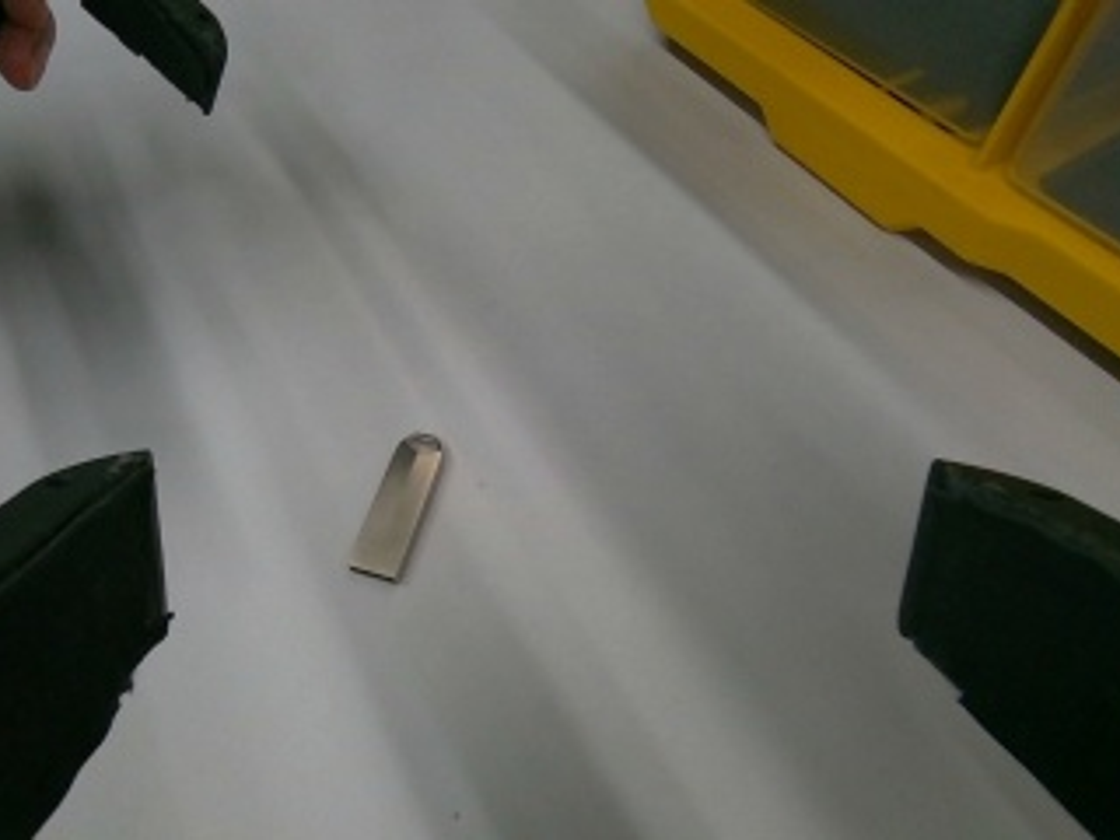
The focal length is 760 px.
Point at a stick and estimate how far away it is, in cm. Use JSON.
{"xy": [397, 505], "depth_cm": 18.6}
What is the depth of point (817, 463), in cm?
18.2
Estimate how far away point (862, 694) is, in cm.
15.3
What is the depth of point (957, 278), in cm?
20.7
